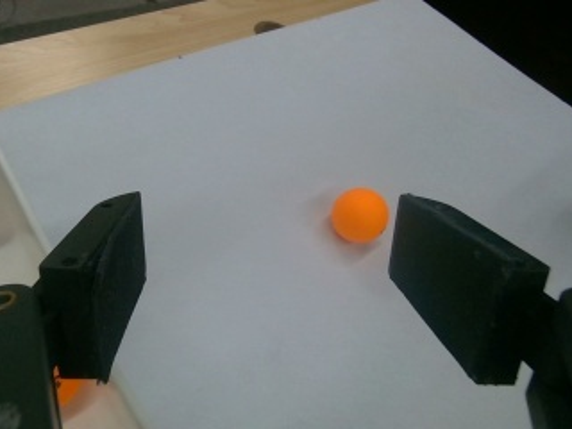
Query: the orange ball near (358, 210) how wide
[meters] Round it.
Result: 0.04 meters
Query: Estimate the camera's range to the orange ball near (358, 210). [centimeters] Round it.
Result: 27 centimeters
